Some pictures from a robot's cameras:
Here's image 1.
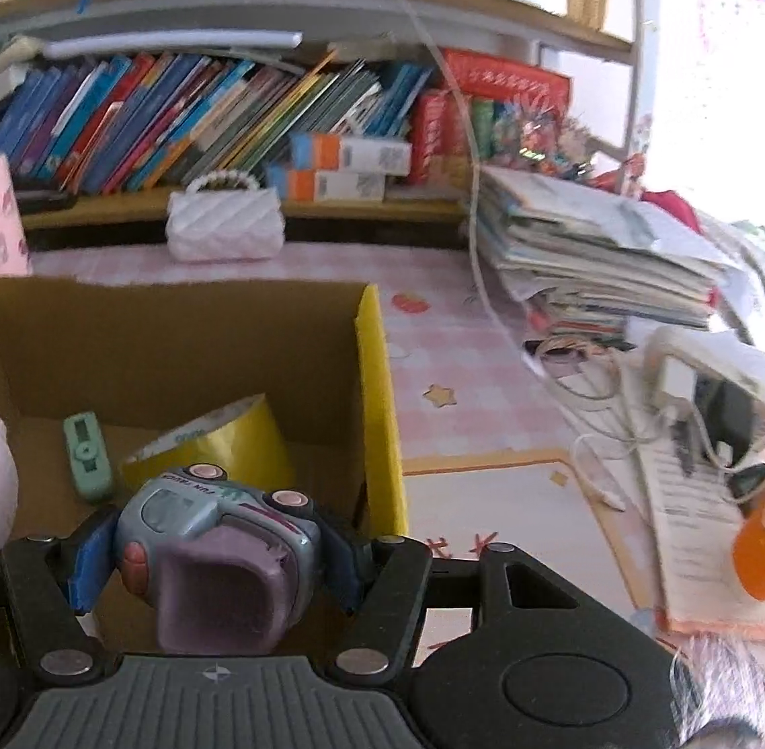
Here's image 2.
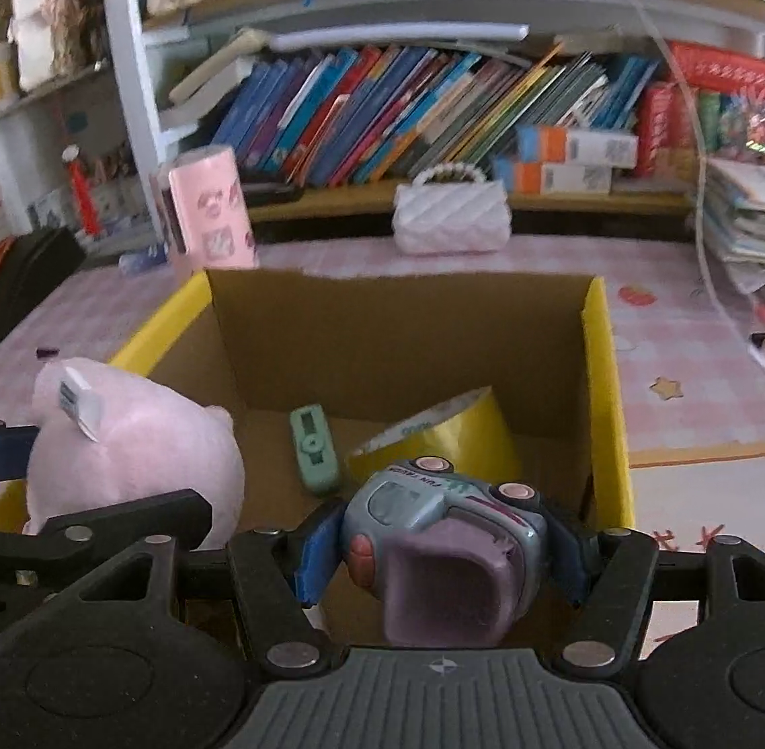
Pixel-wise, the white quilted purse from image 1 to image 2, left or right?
Right
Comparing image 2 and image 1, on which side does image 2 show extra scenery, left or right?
Left
